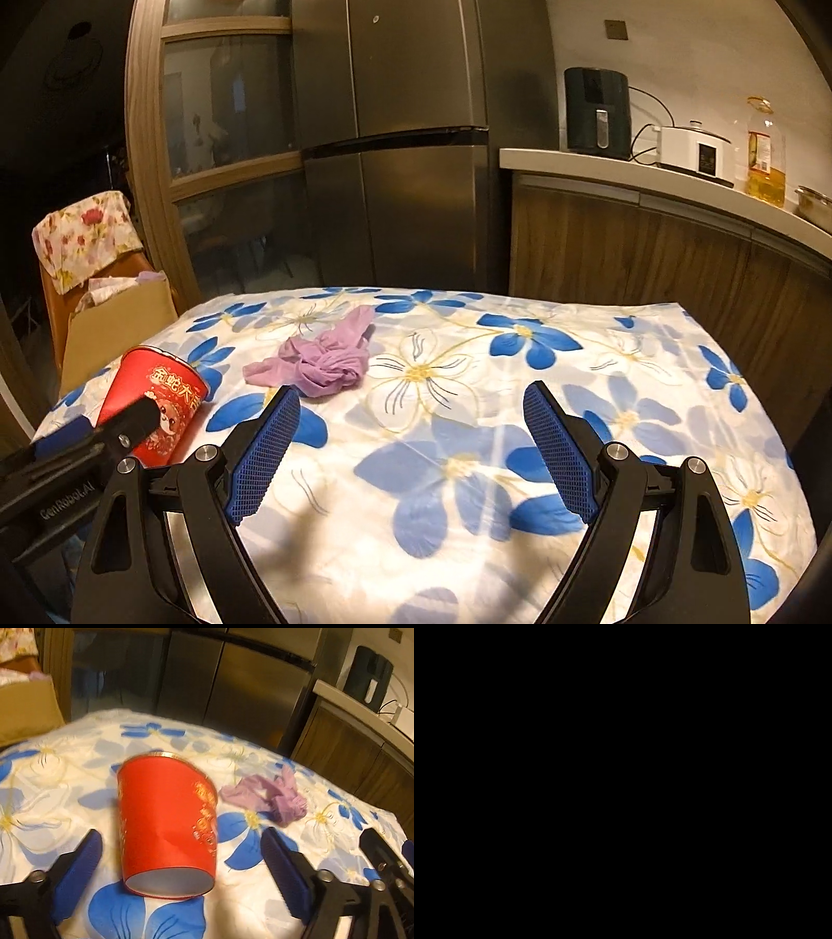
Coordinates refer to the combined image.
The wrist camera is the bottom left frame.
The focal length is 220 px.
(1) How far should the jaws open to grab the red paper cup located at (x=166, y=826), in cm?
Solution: 6.0
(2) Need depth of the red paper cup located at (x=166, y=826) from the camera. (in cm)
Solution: 11.3
